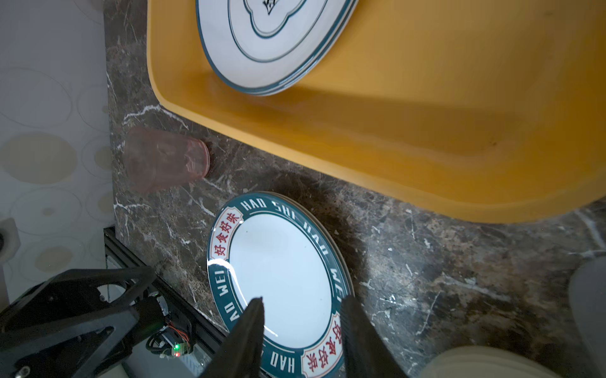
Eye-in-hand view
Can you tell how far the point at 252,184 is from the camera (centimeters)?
27.0 centimeters.
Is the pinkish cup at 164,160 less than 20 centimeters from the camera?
No.
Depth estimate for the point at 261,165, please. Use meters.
0.259 meters.
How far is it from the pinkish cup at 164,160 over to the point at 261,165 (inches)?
4.5 inches.
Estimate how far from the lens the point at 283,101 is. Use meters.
0.222 meters.
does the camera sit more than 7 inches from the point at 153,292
Yes.
